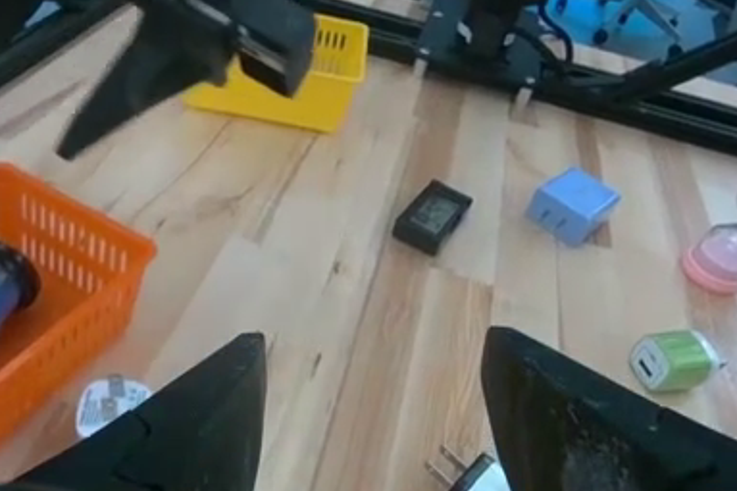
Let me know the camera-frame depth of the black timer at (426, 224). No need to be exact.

Approximately 43 cm

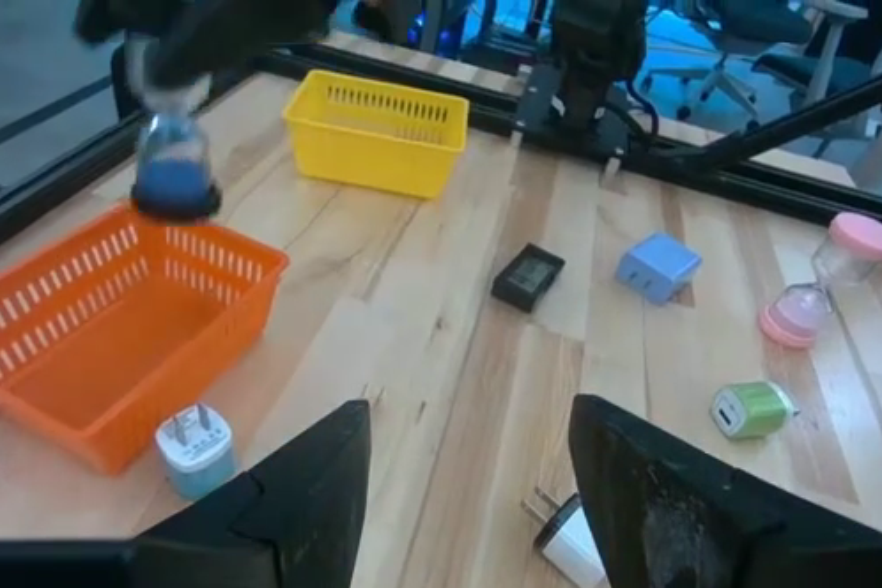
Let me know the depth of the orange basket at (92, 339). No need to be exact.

Approximately 34 cm

